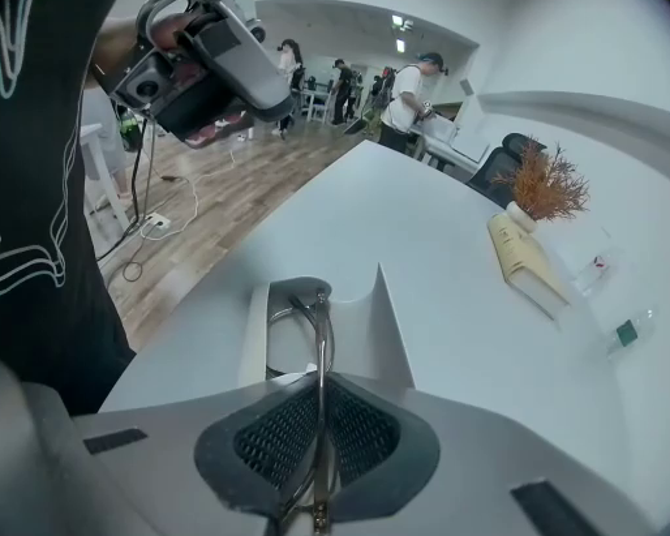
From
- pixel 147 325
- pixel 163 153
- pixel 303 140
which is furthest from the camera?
pixel 303 140

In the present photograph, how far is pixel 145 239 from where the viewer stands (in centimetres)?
102.0

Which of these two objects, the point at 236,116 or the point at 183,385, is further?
the point at 236,116

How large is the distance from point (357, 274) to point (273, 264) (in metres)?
0.084

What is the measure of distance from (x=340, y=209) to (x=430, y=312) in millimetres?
178

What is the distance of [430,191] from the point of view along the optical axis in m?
0.449

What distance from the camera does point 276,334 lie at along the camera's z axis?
0.137 metres

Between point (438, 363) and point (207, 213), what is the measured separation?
5.428 ft

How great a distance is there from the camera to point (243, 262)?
0.172 m

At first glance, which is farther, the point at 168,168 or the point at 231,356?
the point at 168,168

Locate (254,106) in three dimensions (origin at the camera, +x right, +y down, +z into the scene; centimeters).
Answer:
(-4.6, -9.7, 9.4)

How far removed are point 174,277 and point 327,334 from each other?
3.915 ft

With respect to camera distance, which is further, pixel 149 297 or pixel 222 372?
pixel 149 297

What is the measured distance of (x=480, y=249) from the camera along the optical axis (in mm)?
318

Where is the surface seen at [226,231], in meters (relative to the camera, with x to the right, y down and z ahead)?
(-0.748, -0.259, 1.243)

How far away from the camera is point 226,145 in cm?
226.1

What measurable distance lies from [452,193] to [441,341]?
50.0 cm

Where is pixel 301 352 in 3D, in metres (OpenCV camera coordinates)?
(-0.024, 0.061, 0.133)

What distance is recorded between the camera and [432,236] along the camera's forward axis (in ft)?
0.960

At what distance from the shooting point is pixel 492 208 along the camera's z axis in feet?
1.883

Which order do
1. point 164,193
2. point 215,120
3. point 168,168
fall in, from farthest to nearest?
point 168,168, point 164,193, point 215,120

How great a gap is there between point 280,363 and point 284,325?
2.9 cm

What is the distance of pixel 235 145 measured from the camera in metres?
2.302
